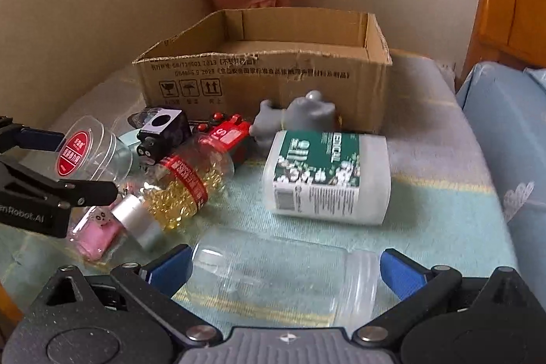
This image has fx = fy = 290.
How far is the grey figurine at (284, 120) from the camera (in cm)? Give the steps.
Real size ~ 7.1 cm
Edge pixels: (250, 133), (332, 103)
Apparent size = sqrt((332 - 250)**2 + (133 - 103)**2) = 87 px
Depth = focal length * real size / apparent size = 290 * 7.1 / 87 = 23.7 cm
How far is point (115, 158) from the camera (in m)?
0.210
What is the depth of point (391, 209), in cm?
21.1
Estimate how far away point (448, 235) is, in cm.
19.1
